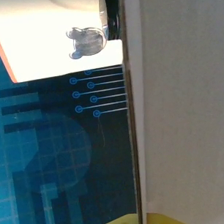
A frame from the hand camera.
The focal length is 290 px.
Give the depth of the surface at (123, 130) relative to the camera.
roughly 68.5 cm

please estimate depth for the surface at (105, 99)
roughly 70.4 cm

depth of the surface at (75, 144)
roughly 66.4 cm

distance from camera to the surface at (90, 166)?
roughly 65.2 cm

What's the camera's distance to the surface at (57, 197)?
roughly 62.6 cm

In this photo, does the surface at (7, 157) lie less than 100 cm from the point the shot was taken from?
yes

